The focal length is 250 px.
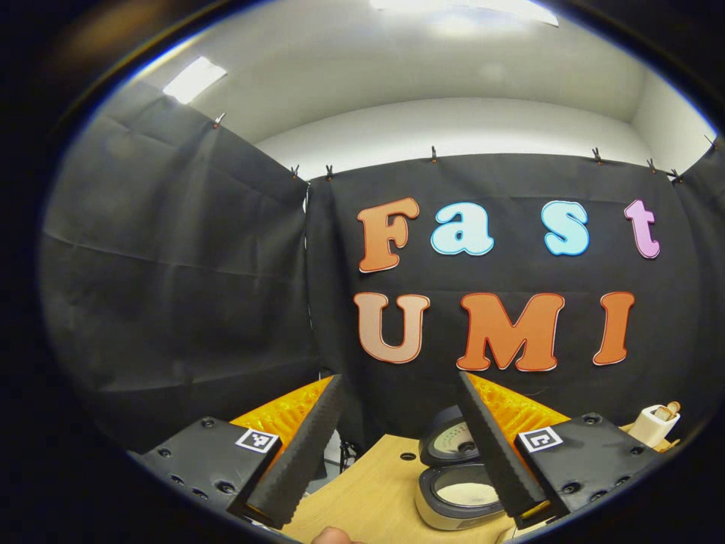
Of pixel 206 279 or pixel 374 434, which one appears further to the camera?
pixel 374 434

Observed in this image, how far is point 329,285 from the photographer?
3.522 ft

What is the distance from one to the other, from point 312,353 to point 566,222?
48.52 inches

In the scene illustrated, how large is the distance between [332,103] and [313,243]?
139.0cm

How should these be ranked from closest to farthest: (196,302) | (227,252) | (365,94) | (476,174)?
(196,302) < (227,252) < (476,174) < (365,94)

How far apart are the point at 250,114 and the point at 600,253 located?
2592 millimetres

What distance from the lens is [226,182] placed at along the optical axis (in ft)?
2.420

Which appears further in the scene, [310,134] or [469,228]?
[310,134]

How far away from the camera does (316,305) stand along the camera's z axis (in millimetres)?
1077

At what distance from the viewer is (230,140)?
729 mm

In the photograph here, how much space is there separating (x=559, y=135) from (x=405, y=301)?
1236 millimetres

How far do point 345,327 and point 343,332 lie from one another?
1.15 inches

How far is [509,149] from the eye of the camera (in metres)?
0.820

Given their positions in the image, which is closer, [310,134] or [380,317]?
[380,317]

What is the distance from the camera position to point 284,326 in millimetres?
935

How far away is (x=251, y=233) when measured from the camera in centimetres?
85.6

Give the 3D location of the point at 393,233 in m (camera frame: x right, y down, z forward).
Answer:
(0.124, -0.179, 0.958)

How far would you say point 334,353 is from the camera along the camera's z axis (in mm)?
1037

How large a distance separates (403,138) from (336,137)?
1.513 feet

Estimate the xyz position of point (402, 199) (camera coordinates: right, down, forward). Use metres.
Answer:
(0.161, -0.348, 0.971)

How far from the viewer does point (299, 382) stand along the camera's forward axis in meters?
0.921

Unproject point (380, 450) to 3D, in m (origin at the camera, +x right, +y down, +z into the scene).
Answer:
(0.035, 0.770, 0.682)

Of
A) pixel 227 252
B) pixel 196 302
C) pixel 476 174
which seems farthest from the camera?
pixel 476 174
